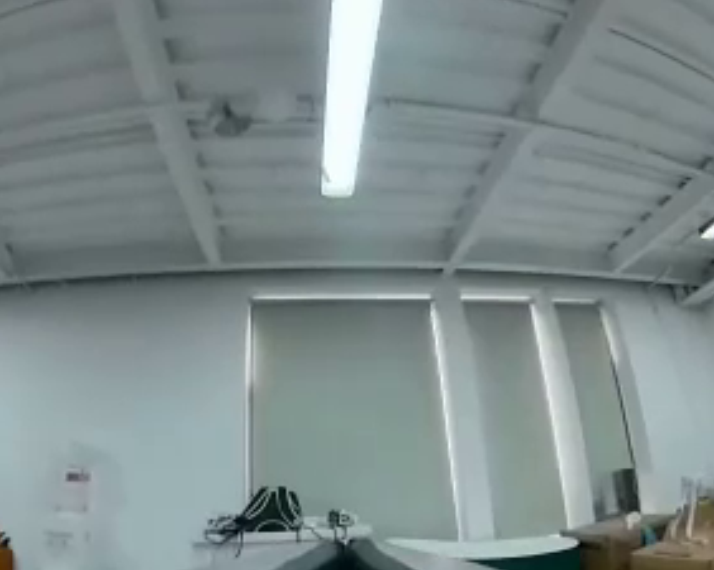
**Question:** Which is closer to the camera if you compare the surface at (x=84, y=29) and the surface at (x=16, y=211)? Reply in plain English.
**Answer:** Should be the surface at (x=84, y=29).

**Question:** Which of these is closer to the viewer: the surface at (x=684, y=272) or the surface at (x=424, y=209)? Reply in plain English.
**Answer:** The surface at (x=424, y=209), I think.

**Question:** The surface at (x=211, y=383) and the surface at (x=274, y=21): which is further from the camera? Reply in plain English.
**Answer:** That would be the surface at (x=211, y=383).

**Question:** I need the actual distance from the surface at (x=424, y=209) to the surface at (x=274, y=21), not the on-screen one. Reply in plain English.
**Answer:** About 1.86 m apart.

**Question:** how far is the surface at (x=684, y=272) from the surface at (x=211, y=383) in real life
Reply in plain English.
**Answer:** 5.49 m

